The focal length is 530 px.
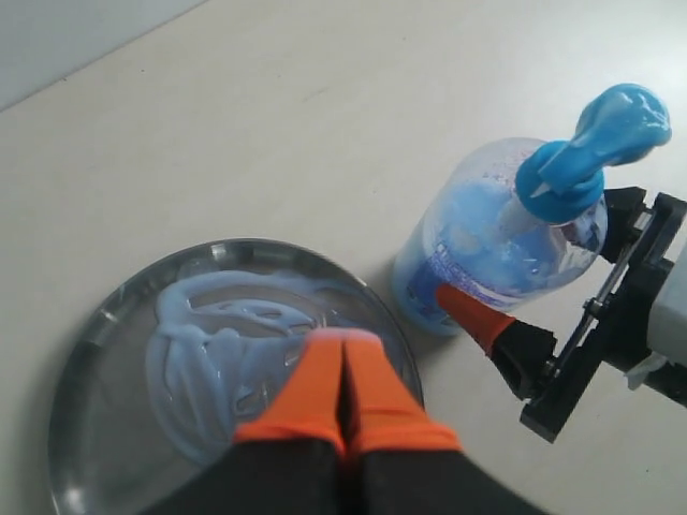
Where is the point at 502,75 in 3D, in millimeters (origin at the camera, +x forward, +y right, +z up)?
(536, 162, 159)

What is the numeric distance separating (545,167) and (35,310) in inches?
14.00

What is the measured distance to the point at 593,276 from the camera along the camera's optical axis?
47.3cm

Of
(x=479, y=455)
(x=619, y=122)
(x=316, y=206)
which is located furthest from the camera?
(x=316, y=206)

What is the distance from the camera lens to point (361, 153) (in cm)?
47.7

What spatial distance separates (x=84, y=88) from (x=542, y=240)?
0.393 metres

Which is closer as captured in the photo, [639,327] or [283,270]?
[639,327]

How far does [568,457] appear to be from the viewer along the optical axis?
413mm

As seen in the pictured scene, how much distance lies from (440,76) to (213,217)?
0.862 feet

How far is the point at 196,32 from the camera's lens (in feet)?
1.622

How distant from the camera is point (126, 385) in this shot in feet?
1.235

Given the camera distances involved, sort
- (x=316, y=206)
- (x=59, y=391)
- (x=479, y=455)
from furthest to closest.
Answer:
(x=316, y=206), (x=479, y=455), (x=59, y=391)

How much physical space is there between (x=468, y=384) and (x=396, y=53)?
319mm

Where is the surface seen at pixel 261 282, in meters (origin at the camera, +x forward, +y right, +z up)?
(0.419, -0.064, -0.039)

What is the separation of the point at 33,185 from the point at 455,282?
13.14 inches

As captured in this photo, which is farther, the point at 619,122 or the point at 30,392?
the point at 30,392

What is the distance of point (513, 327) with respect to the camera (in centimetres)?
27.3

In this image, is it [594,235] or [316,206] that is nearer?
[594,235]

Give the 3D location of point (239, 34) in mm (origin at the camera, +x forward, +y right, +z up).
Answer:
(501, -96, 187)

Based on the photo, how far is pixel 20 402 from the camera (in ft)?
1.191

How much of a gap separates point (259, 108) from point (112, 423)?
279 millimetres

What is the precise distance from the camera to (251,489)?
0.062 metres

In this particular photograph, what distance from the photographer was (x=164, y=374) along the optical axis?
1.257ft
